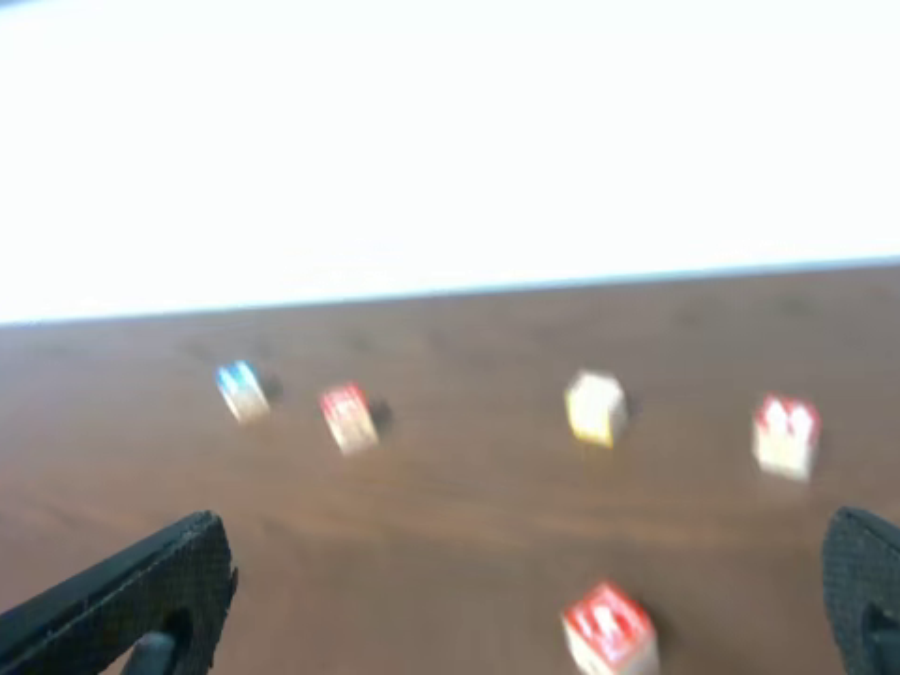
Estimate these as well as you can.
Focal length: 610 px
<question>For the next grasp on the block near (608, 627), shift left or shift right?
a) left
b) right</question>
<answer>b</answer>
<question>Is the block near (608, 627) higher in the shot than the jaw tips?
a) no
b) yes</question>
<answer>a</answer>
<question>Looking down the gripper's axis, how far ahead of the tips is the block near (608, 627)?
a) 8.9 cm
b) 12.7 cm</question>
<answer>b</answer>
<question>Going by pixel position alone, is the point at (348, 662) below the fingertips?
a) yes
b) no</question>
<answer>a</answer>
